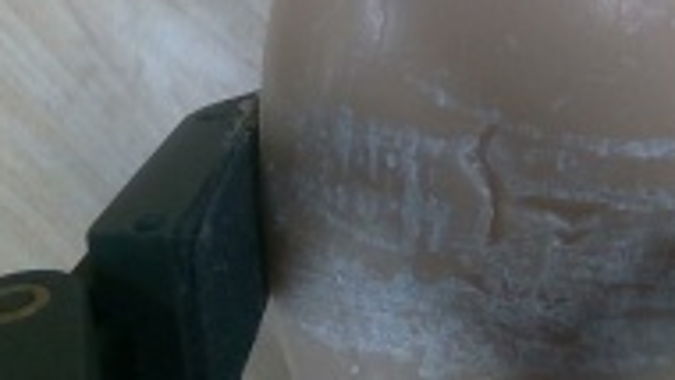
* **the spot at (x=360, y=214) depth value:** 8.0 cm
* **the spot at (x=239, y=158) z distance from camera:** 8.7 cm
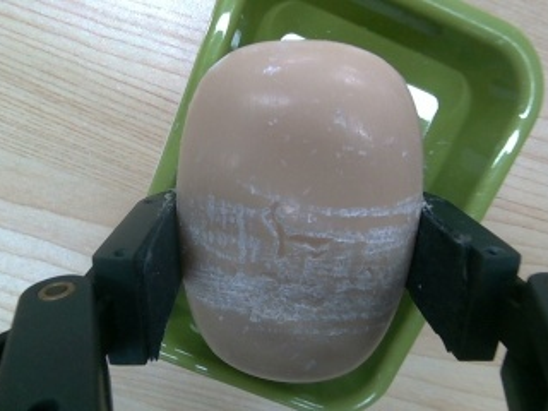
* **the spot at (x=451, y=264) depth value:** 7.8 cm
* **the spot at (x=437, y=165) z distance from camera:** 13.1 cm
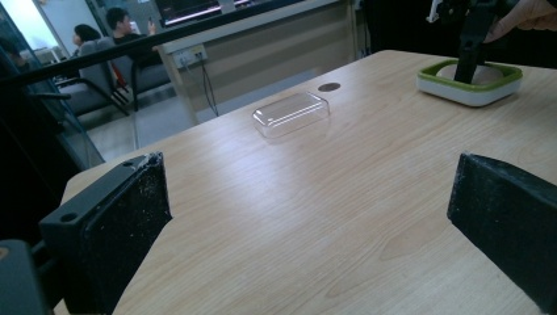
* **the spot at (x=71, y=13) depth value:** 294.6 cm
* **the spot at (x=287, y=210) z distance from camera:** 34.3 cm
